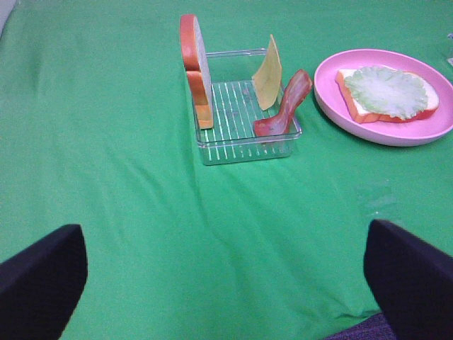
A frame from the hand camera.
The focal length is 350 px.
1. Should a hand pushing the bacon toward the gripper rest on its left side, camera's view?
no
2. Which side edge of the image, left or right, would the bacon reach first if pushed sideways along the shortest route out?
right
